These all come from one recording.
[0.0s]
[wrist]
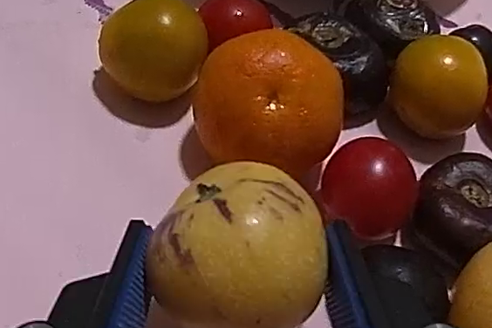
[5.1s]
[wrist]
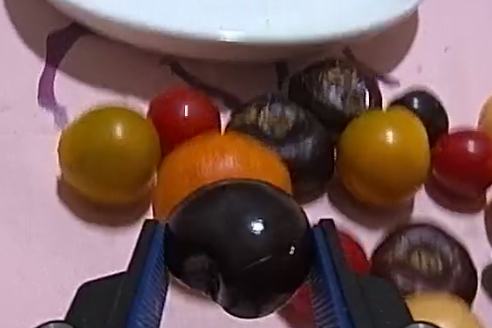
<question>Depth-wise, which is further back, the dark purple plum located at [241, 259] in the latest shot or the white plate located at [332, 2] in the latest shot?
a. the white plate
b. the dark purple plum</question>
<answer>a</answer>
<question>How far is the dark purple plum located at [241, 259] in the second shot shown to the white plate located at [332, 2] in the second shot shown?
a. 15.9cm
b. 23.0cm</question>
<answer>b</answer>
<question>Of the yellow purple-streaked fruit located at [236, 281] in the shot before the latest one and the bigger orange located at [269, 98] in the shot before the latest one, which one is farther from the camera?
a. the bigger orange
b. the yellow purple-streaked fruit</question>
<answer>a</answer>
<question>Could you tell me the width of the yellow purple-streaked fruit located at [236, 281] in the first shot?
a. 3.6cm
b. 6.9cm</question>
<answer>a</answer>
